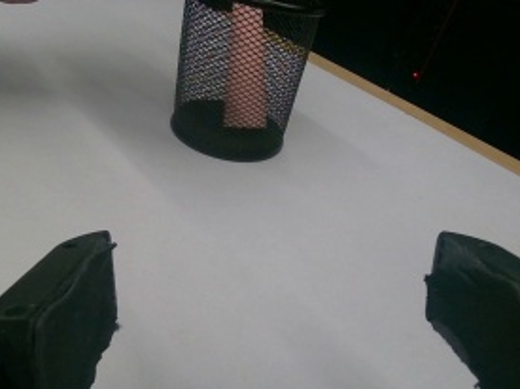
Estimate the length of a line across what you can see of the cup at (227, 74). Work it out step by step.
Real span ≈ 7.6 cm
Endpoints: (179, 68), (299, 83)
Span in the image = sqrt((299 - 179)^2 + (83 - 68)^2) = 121 px
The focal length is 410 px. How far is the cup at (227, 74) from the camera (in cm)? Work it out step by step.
Depth = focal length * real span / span in the image = 410 * 7.6 / 121 = 25.8 cm
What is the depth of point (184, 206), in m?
0.227
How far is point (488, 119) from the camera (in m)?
1.419
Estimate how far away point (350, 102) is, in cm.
40.8
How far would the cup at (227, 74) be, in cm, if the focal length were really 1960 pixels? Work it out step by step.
Depth = focal length * real span / span in the image = 1960 * 7.6 / 121 = 123.1 cm
